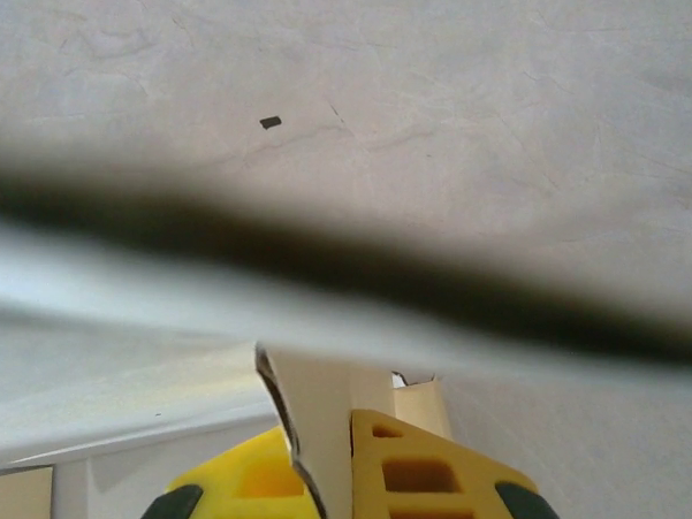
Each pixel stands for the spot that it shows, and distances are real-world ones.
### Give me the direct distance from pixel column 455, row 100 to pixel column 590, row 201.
About 100 millimetres

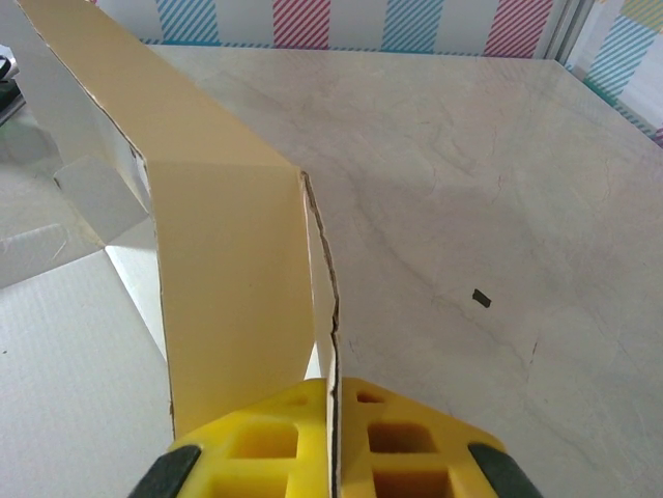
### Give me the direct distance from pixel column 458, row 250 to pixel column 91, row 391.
About 258 millimetres

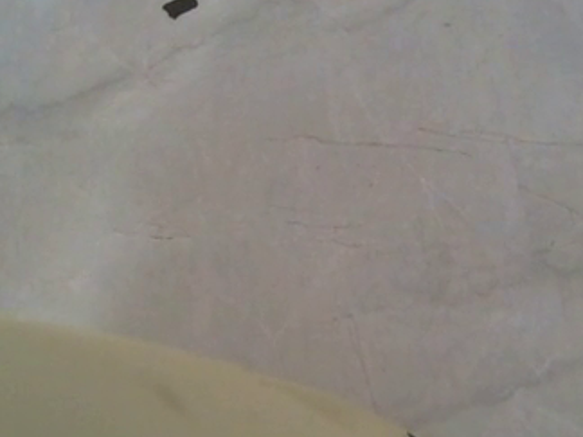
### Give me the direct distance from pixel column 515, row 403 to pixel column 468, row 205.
About 64 millimetres

